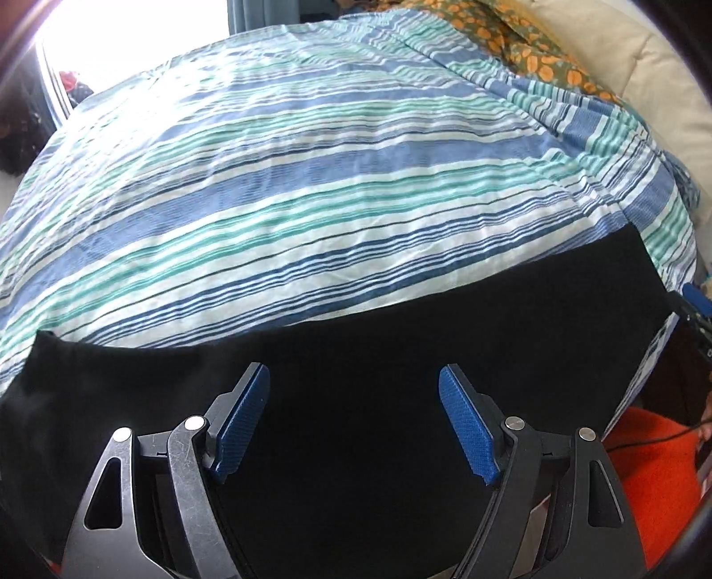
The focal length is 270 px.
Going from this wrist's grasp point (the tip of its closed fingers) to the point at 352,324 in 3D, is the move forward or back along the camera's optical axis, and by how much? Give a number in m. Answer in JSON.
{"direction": "forward", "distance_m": 0.040}

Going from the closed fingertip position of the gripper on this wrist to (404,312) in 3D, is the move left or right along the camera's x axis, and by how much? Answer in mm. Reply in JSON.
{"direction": "right", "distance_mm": 35}

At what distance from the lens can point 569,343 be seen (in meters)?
0.164

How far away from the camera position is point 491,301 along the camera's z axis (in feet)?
0.592

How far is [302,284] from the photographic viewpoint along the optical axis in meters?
0.203

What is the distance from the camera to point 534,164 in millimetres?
302

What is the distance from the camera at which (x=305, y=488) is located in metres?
0.131

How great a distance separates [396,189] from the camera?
10.16 inches

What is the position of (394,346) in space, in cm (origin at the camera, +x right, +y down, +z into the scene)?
(2.6, 3.2, 16.6)

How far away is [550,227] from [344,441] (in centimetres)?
28.2

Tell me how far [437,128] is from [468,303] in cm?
28.0

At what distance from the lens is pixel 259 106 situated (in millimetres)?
360

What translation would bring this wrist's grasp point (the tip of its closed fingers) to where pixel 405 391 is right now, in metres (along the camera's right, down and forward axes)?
(0.033, 0.023, 0.025)

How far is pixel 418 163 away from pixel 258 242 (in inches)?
7.73

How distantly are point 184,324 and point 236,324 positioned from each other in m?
0.049

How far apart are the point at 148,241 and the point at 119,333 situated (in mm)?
102

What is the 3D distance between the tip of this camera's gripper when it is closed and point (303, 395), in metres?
0.043

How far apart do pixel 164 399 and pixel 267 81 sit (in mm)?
601

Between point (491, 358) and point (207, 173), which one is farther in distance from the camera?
point (207, 173)

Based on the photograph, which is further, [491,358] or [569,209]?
[569,209]

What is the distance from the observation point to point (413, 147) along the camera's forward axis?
0.974ft

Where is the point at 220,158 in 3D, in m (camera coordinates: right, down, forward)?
(-0.164, -0.170, 0.283)

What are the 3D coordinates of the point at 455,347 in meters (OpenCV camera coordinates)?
(0.067, 0.034, 0.166)

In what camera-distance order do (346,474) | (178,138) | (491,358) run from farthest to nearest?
(178,138) > (491,358) > (346,474)

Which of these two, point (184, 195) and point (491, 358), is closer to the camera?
point (491, 358)

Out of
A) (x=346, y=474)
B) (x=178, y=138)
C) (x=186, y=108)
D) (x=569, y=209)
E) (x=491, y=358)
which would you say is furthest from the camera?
(x=186, y=108)

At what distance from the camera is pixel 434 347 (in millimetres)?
166
